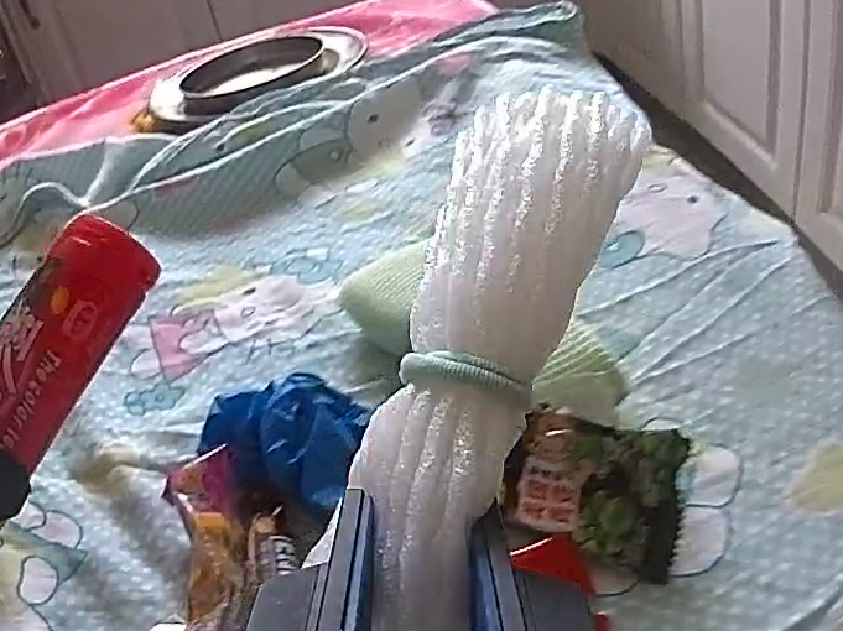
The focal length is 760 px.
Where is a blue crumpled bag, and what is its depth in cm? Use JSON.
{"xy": [290, 434], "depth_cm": 27.7}
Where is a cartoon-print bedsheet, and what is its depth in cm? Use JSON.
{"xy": [797, 459], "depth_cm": 25.4}
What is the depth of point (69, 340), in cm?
18.5
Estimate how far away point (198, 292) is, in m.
0.40
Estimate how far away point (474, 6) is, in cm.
70.6
